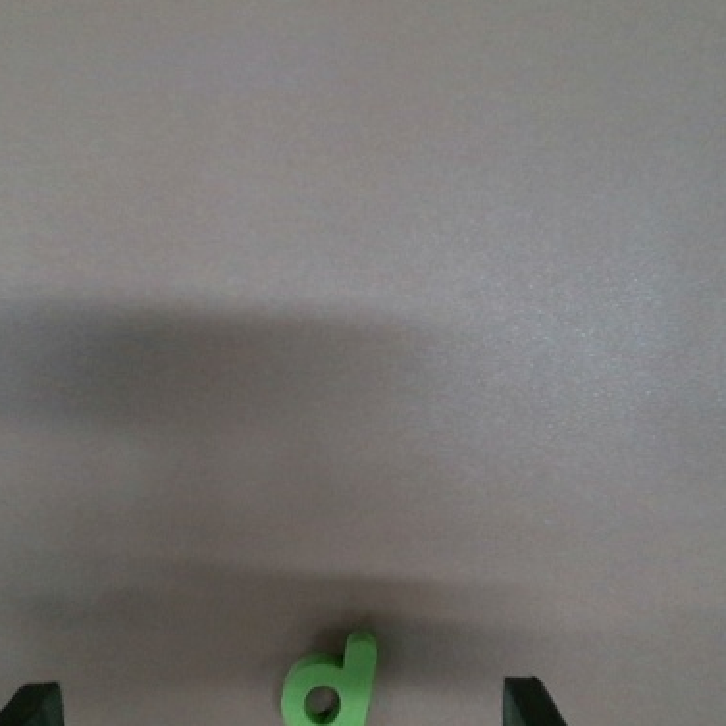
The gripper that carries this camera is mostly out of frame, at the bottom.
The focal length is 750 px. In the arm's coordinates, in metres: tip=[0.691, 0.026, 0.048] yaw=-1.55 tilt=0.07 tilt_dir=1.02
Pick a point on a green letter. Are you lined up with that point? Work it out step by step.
Green letter: pixel (343, 676)
Where the gripper would land: (306, 609)
Error right in the image ≈ 0.012 m
Error up in the image ≈ -0.017 m
Image right, in the arm's axes = (cos(yaw), sin(yaw)) = (cos(-1.55), sin(-1.55)) = (0.021, -1.000)
Image up, in the arm's axes = (-sin(yaw), cos(yaw)) = (1.000, 0.021)
Move = error right · image right + error up · image up = 0.012 · (0.021, -1.000) + (-0.017) · (1.000, 0.021) = (-0.017, -0.012) m
Goal = tip + move = (0.691, 0.026) + (-0.017, -0.012) = (0.674, 0.014) m
Distance to move = √((-0.017)² + (-0.012)²) = 0.021 m
Lined up (within 0.02 m)? 0.021 ≥ 0.02, so no
